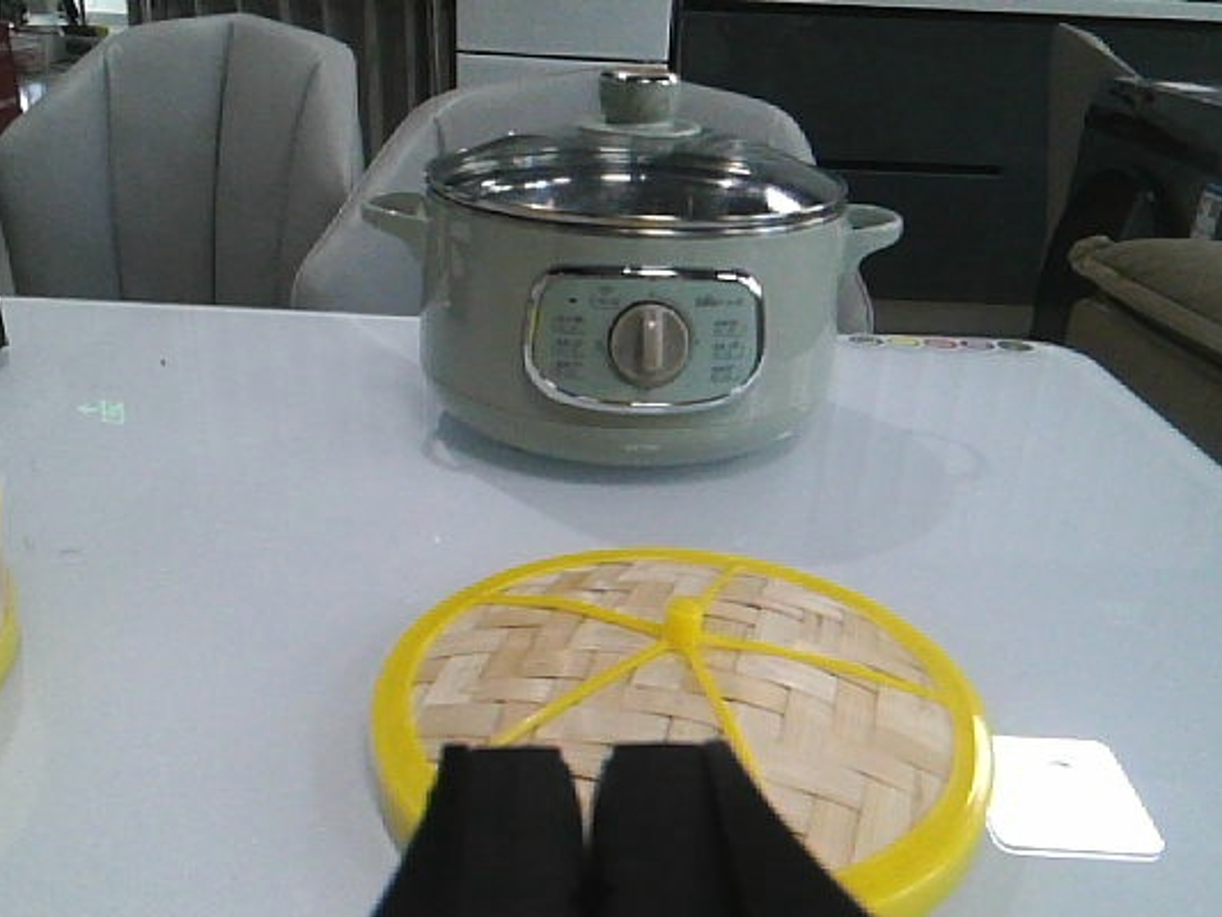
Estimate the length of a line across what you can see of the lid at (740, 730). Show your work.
Real size ≈ 21.5 cm
Edge pixels: (383, 667), (992, 775)
Size in the image = sqrt((992 - 383)^2 + (775 - 667)^2) = 619 px
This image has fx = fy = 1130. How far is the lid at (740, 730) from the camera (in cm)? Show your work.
Distance = focal length * real size / size in the image = 1130 * 21.5 / 619 = 39.2 cm
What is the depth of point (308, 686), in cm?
43.9
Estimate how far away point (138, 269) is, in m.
1.555
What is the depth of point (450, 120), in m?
1.006
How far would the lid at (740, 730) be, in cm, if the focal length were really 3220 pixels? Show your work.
Distance = focal length * real size / size in the image = 3220 * 21.5 / 619 = 111.8 cm
